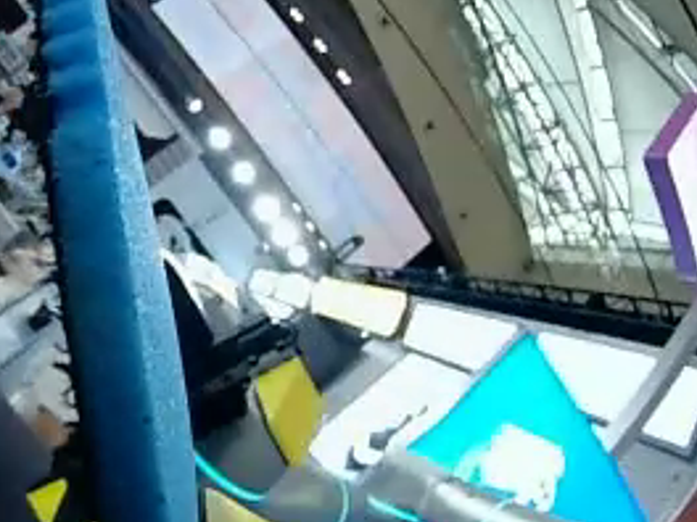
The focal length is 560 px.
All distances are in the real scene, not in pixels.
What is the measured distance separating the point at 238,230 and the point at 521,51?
4.155 metres

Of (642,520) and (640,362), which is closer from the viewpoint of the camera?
(642,520)

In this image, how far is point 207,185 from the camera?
7001 mm

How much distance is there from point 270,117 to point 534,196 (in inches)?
129.51

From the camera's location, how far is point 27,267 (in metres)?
3.024

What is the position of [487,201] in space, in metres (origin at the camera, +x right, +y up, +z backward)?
(1.705, 0.706, -6.628)

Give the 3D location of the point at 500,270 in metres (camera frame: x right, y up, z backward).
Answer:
(1.958, -0.104, -6.973)

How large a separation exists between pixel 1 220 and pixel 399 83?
478.2cm

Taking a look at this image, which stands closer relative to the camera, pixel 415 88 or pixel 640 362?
pixel 640 362

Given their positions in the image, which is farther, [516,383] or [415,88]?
[415,88]

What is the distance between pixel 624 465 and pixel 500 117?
4.054 meters

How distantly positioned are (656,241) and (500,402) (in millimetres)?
4056

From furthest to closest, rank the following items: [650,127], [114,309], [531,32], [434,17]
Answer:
[434,17] → [531,32] → [650,127] → [114,309]

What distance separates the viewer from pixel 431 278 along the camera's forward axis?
6944mm

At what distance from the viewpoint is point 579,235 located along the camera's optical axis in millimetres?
5648

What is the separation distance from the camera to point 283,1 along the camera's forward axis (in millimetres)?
6636

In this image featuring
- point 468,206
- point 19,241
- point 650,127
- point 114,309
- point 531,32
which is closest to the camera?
point 114,309

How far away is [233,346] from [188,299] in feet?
0.115

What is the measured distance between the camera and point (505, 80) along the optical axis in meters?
5.556

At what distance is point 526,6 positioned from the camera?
4.930 m

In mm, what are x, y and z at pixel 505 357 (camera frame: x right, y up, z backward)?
(453, -261, -1525)

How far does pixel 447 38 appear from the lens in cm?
577.0

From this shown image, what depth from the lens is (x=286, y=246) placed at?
23.159ft
